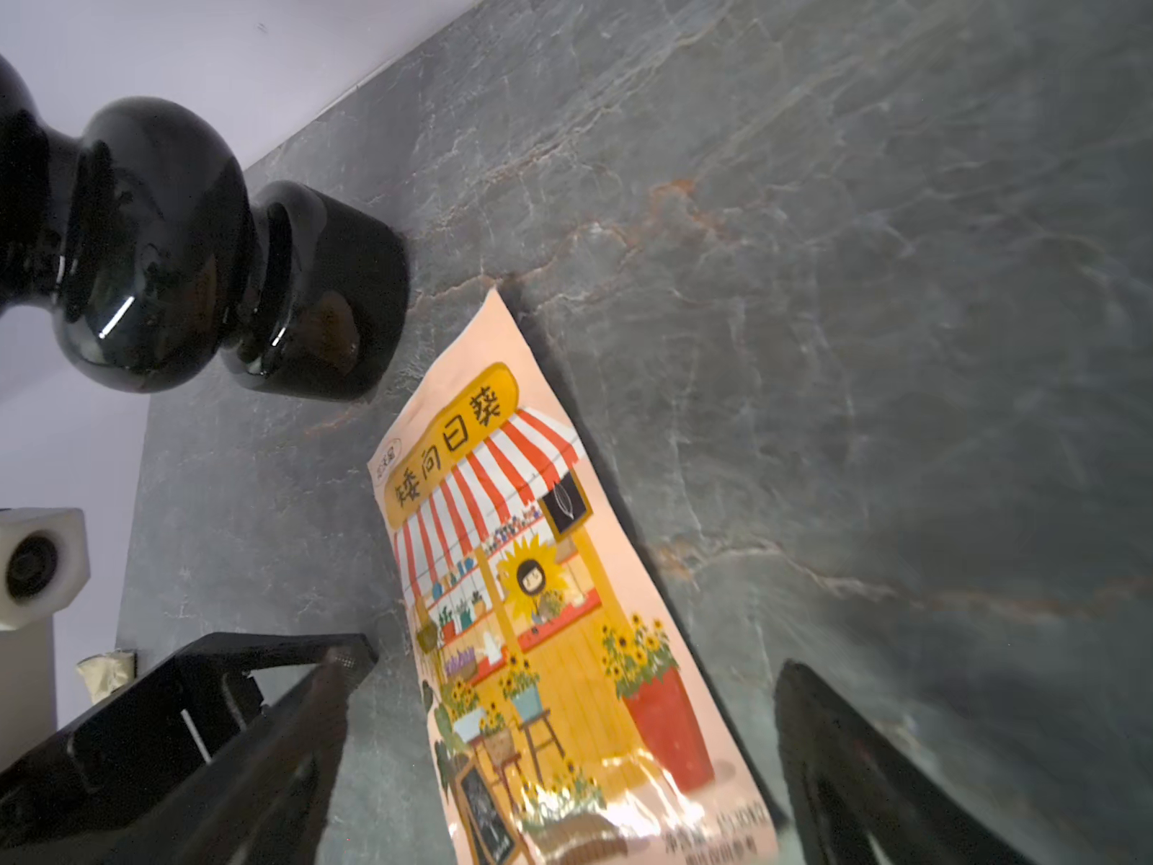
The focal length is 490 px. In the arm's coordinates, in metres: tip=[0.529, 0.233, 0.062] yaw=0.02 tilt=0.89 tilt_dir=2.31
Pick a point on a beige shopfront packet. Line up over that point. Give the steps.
Beige shopfront packet: at (587, 761)
Going straight down, the gripper lands at: (664, 649)
Gap right in the picture ≈ -0.025 m
Gap up in the picture ≈ -0.033 m
Picture right, in the arm's axes = (cos(yaw), sin(yaw)) = (cos(0.02), sin(0.02)) = (1.000, 0.020)
Picture up, in the arm's axes = (-sin(yaw), cos(yaw)) = (-0.020, 1.000)
Move = gap right × picture right + gap up × picture up = -0.025 × (1.000, 0.020) + (-0.033) × (-0.020, 1.000) = (-0.024, -0.034) m
Target = tip + move = (0.529, 0.233) + (-0.024, -0.034) = (0.505, 0.199) m
Distance to move = √((-0.024)² + (-0.034)²) = 0.042 m
Lined up already (within 0.02 m)? 0.042 ≥ 0.02, so no
